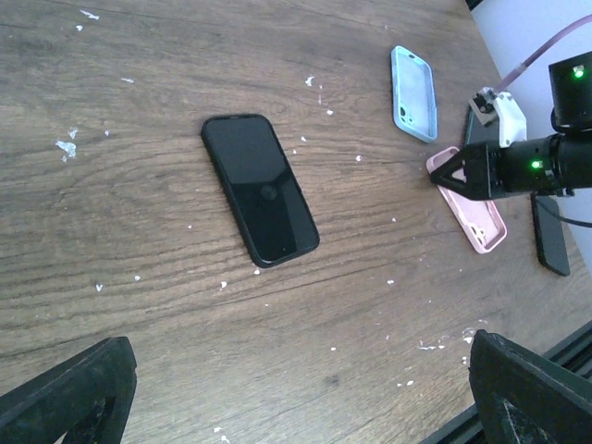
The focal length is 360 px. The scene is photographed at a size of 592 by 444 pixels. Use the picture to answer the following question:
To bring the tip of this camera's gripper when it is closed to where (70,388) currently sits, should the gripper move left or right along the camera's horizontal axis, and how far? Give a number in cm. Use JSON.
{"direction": "left", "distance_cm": 4.5}

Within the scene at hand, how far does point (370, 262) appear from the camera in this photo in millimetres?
396

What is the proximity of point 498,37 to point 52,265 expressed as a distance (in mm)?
906

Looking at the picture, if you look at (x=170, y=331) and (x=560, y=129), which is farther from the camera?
(x=560, y=129)

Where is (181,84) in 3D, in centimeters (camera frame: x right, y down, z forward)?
(-11.5, -13.7, 35.2)

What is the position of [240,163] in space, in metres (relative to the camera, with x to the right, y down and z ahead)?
(-0.056, -0.059, 0.344)

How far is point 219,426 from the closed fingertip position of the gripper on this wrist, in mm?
220

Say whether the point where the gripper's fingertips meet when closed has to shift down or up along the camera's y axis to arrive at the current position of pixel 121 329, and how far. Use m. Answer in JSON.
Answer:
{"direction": "down", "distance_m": 0.041}

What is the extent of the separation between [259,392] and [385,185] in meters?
0.278

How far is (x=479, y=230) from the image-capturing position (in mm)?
513

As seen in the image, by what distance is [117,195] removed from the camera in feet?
0.946

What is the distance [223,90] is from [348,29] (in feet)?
0.829

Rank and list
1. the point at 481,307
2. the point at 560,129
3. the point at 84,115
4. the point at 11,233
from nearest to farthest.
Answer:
the point at 11,233 → the point at 84,115 → the point at 560,129 → the point at 481,307

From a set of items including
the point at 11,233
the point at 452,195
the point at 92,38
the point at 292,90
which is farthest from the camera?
the point at 452,195

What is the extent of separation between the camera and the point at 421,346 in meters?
0.393

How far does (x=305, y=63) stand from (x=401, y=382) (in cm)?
38.3

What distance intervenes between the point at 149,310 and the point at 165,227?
68mm

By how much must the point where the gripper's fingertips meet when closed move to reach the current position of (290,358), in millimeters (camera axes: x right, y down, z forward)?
(-8, 82, 221)

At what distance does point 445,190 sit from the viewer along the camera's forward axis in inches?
19.63

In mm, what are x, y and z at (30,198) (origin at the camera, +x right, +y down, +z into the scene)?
(-194, -19, 258)

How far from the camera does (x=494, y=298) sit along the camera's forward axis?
0.484 metres

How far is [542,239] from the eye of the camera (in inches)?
22.84

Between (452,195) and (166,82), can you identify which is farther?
(452,195)

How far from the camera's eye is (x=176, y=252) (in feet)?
0.974

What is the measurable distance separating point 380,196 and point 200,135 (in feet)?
0.721

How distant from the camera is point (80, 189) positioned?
0.906 ft

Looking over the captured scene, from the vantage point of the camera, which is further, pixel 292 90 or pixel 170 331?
pixel 292 90
